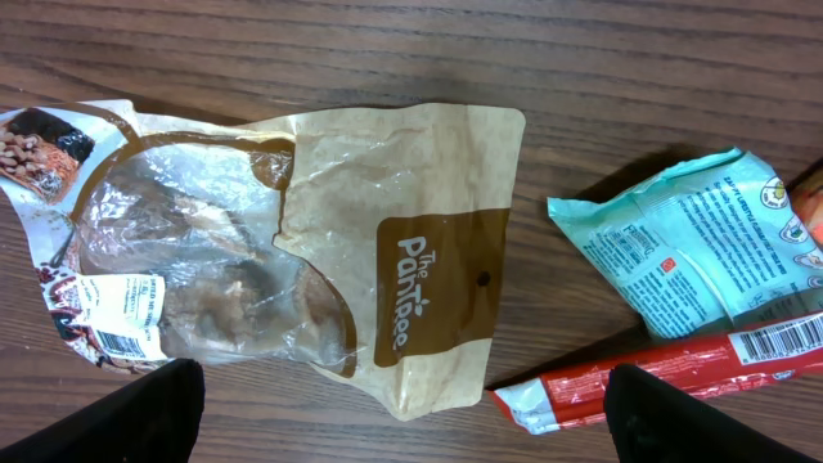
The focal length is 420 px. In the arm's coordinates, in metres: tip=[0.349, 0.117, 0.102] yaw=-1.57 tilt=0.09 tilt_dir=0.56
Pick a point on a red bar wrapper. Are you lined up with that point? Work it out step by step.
Red bar wrapper: pixel (715, 365)
Where the gripper would land: (418, 246)
Gap right in the picture ≈ 0.128 m
Gap up in the picture ≈ -0.049 m
Picture right, in the arm's axes = (cos(yaw), sin(yaw)) = (cos(-1.57), sin(-1.57)) = (0.001, -1.000)
Picture up, in the arm's axes = (-sin(yaw), cos(yaw)) = (1.000, 0.001)
Move = gap right × picture right + gap up × picture up = 0.128 × (0.001, -1.000) + (-0.049) × (1.000, 0.001) = (-0.049, -0.128) m
New position = tip + move = (0.349, 0.117) + (-0.049, -0.128) = (0.300, -0.011) m
Distance to move = √((-0.049)² + (-0.128)²) = 0.137 m
Lined up (within 0.02 m)? 0.137 ≥ 0.02, so no
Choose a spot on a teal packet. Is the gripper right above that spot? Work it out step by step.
Teal packet: pixel (698, 243)
Where the gripper would land: (418, 246)
Gap right in the picture ≈ 0.109 m
Gap up in the picture ≈ 0.005 m
Picture right, in the arm's axes = (cos(yaw), sin(yaw)) = (cos(-1.57), sin(-1.57)) = (0.001, -1.000)
Picture up, in the arm's axes = (-sin(yaw), cos(yaw)) = (1.000, 0.001)
Move = gap right × picture right + gap up × picture up = 0.109 × (0.001, -1.000) + 0.005 × (1.000, 0.001) = (0.005, -0.109) m
New position = tip + move = (0.349, 0.117) + (0.005, -0.109) = (0.354, 0.008) m
Distance to move = √(0.005² + (-0.109)²) = 0.109 m
Lined up (within 0.02 m)? 0.109 ≥ 0.02, so no
